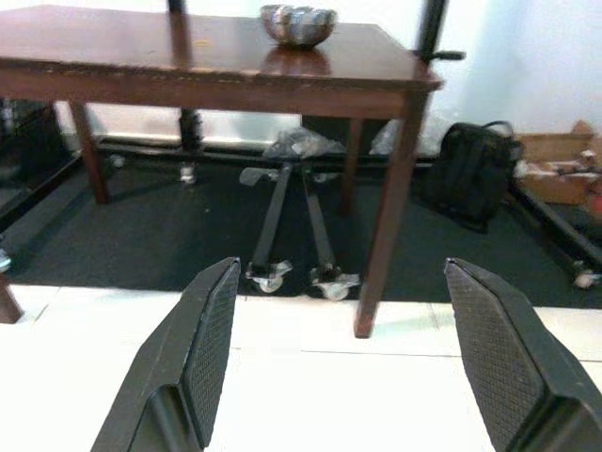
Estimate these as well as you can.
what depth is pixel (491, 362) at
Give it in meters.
0.084 m or so.
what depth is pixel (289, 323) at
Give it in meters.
0.998 m or so.
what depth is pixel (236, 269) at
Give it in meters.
0.110 m or so.
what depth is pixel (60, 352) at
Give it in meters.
0.889 m or so.
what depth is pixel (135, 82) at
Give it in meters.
0.602 m or so.
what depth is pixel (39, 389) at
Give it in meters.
0.815 m or so.
